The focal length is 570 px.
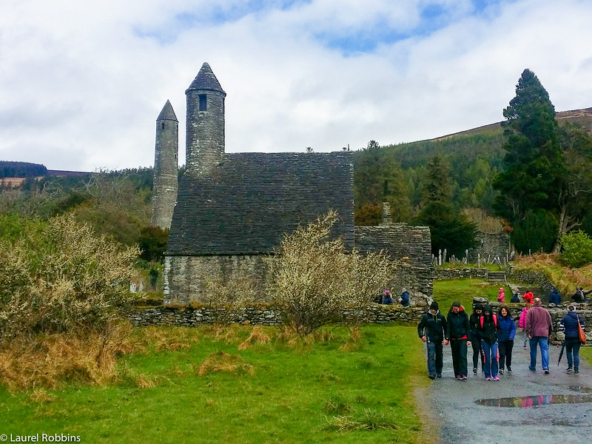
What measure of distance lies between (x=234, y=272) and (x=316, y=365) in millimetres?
12224

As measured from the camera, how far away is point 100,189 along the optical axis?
204ft

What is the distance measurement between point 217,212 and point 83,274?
1136 cm

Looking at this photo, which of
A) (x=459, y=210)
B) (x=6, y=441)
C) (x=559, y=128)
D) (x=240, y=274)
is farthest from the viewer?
(x=459, y=210)

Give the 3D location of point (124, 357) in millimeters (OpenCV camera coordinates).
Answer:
(-4039, 3201, 13445)

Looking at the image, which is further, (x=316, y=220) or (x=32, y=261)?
(x=316, y=220)

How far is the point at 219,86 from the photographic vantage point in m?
29.6

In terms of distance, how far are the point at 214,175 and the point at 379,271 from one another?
1126cm

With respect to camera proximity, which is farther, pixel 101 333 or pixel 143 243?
pixel 143 243

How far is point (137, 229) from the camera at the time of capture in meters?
46.4

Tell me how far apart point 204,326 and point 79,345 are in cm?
642

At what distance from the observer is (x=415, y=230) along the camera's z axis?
26719 millimetres

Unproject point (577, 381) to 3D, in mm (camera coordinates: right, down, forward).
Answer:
(5712, 3235, 11570)

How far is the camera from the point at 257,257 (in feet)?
80.4

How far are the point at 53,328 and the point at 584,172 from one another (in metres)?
44.5

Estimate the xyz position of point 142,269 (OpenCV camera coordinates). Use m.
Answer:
(-9.92, 3.08, 36.84)

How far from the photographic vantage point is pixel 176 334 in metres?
17.2

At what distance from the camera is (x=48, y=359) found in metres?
11.3

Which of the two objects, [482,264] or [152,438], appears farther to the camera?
[482,264]

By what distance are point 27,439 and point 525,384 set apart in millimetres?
8956

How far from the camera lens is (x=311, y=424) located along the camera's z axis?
27.6ft

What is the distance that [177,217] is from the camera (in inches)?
1017

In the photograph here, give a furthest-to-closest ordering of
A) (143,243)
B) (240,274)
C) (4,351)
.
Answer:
1. (143,243)
2. (240,274)
3. (4,351)
